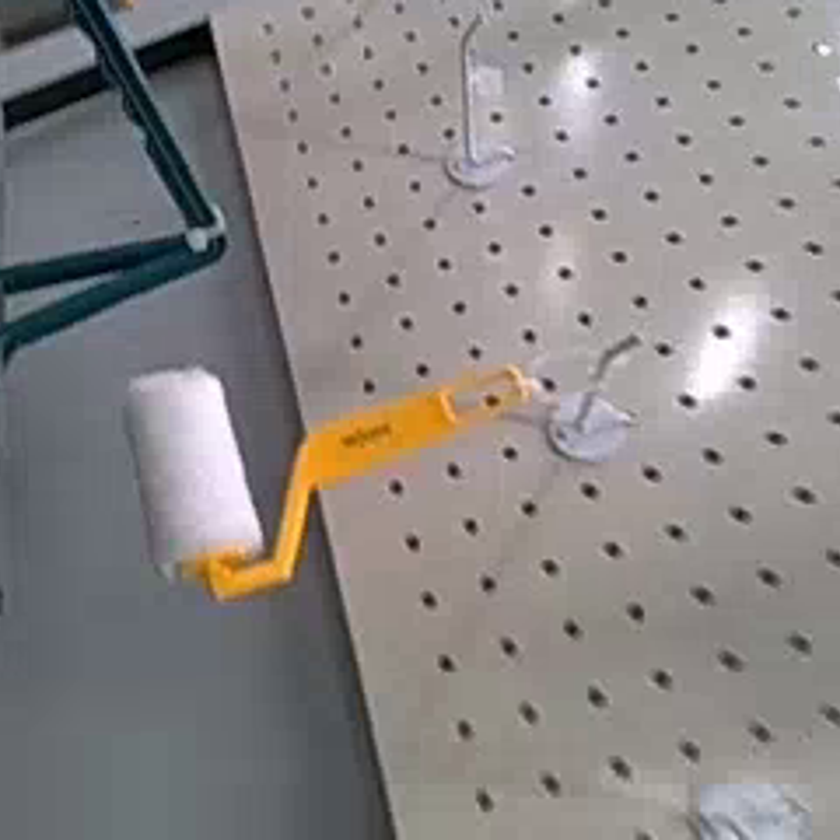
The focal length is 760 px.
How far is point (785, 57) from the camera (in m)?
0.415
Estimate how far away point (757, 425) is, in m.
0.348
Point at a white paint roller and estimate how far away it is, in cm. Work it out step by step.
Location: (190, 463)
Endpoints: (142, 480), (240, 454)
Size in the image = √((240 − 142)² + (480 − 454)²) = 101 px
Real size ≈ 3.9 cm
Depth = focal length × real size ÷ size in the image = 760 × 3.9 ÷ 101 = 29.3 cm
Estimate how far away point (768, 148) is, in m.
0.397
